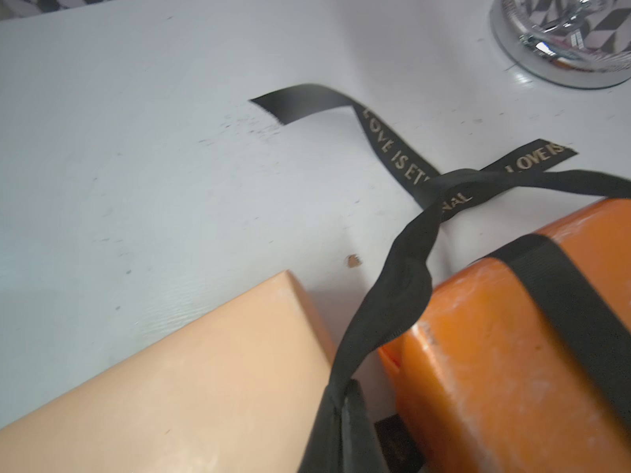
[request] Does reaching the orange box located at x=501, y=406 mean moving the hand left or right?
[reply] right
